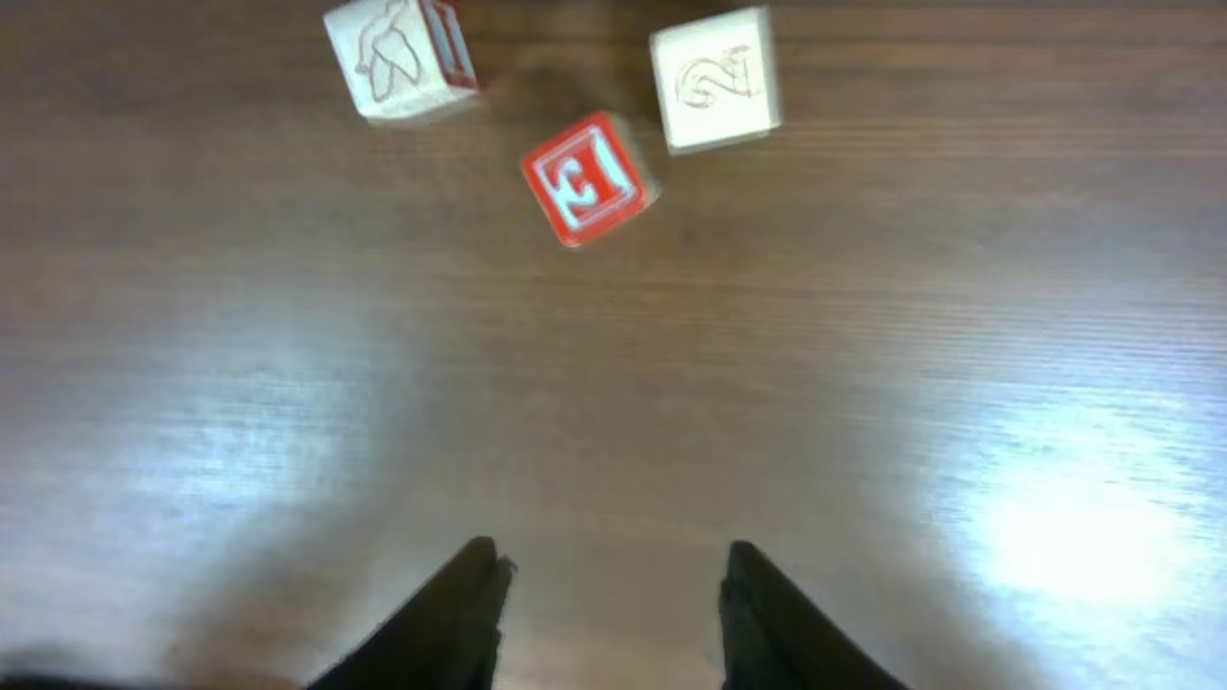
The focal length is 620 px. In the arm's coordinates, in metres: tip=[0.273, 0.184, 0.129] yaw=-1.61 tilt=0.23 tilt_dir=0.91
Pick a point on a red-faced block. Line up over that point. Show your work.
Red-faced block: pixel (589, 181)
Going straight down, the gripper lands at: (682, 330)
Error right in the picture ~ -0.027 m
Error up in the picture ~ 0.053 m
Picture right, in the arm's axes = (cos(yaw), sin(yaw)) = (cos(-1.61), sin(-1.61)) = (-0.039, -0.999)
Picture up, in the arm's axes = (-sin(yaw), cos(yaw)) = (0.999, -0.039)
Move = error right * picture right + error up * picture up = -0.027 * (-0.039, -0.999) + 0.053 * (0.999, -0.039) = (0.054, 0.025) m
Goal = tip + move = (0.273, 0.184) + (0.054, 0.025) = (0.327, 0.209) m
Distance to move = sqrt(0.054**2 + 0.025**2) = 0.060 m
Lined up to begin with (within 0.02 m)? 0.060 >= 0.02, so no
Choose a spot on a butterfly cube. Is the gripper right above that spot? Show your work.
Butterfly cube: pixel (714, 54)
Going straight down, the gripper lands at: (682, 330)
Error right in the picture ~ 0.008 m
Error up in the picture ~ 0.086 m
Picture right, in the arm's axes = (cos(yaw), sin(yaw)) = (cos(-1.61), sin(-1.61)) = (-0.039, -0.999)
Picture up, in the arm's axes = (-sin(yaw), cos(yaw)) = (0.999, -0.039)
Move = error right * picture right + error up * picture up = 0.008 * (-0.039, -0.999) + 0.086 * (0.999, -0.039) = (0.086, -0.011) m
Goal = tip + move = (0.273, 0.184) + (0.086, -0.011) = (0.359, 0.173) m
Distance to move = sqrt(0.086**2 + (-0.011)**2) = 0.087 m
Lined up (within 0.02 m)? 0.087 >= 0.02, so no
